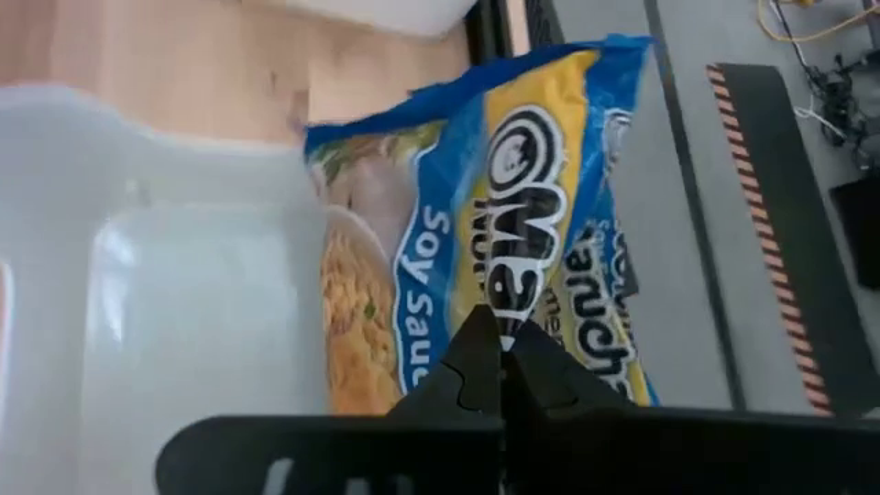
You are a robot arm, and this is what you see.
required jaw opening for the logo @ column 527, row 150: 0.015 meters
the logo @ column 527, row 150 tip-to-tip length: 0.046 meters
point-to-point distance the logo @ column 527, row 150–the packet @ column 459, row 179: 0.025 meters
